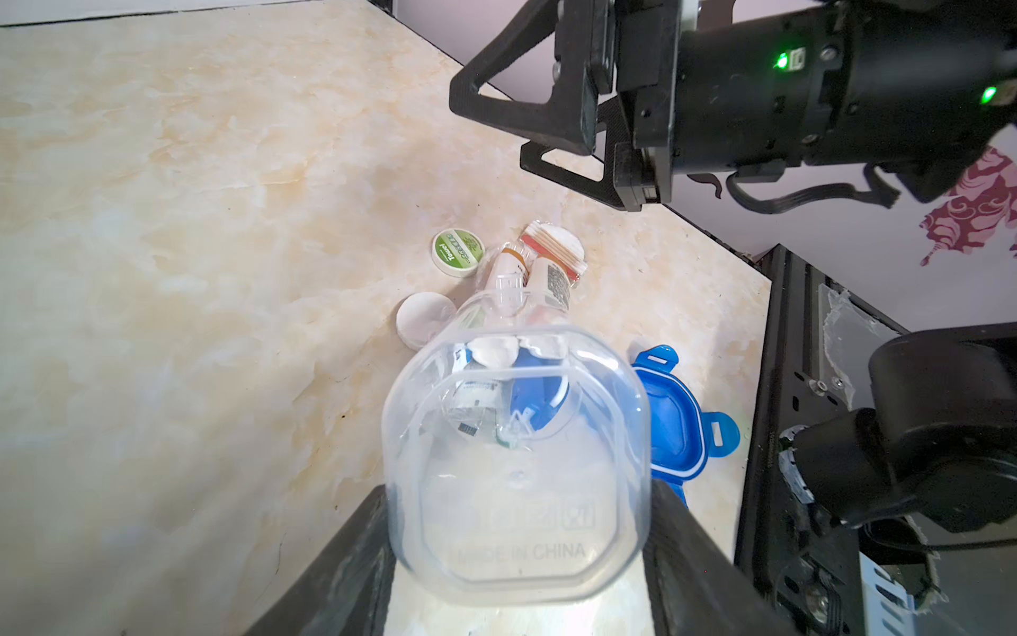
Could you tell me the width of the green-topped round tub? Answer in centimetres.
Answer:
Approx. 4.5 cm
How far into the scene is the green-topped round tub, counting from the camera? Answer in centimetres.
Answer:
Approx. 31.3 cm
